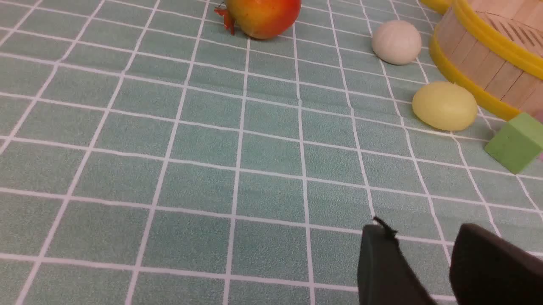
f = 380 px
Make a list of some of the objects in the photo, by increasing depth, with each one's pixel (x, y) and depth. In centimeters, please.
green block: [519, 141], 32.6 cm
yellow potato: [444, 106], 34.3 cm
round wooden basket: [492, 49], 37.8 cm
pale pink ball: [395, 42], 40.7 cm

